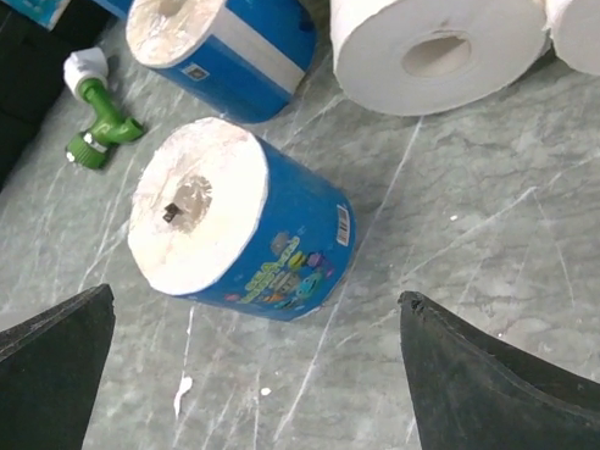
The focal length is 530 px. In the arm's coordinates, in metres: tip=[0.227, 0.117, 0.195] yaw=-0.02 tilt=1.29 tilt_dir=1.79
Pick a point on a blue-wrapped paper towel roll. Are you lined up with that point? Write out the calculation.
Blue-wrapped paper towel roll: pixel (243, 223)
Spot straight below the gripper: (478, 356)
Gap right in the image ≈ -0.080 m
Gap up in the image ≈ 0.065 m
Image right, in the arm's axes = (cos(yaw), sin(yaw)) = (cos(-0.02), sin(-0.02)) = (1.000, -0.020)
Image up, in the arm's axes = (-sin(yaw), cos(yaw)) = (0.020, 1.000)
Move = gap right × image right + gap up × image up = -0.080 × (1.000, -0.020) + 0.065 × (0.020, 1.000) = (-0.079, 0.067) m
Goal = tip + move = (0.227, 0.117) + (-0.079, 0.067) = (0.148, 0.184) m
Distance to move = √((-0.079)² + 0.067²) = 0.104 m
Lined up (within 0.02 m)? 0.104 ≥ 0.02, so no
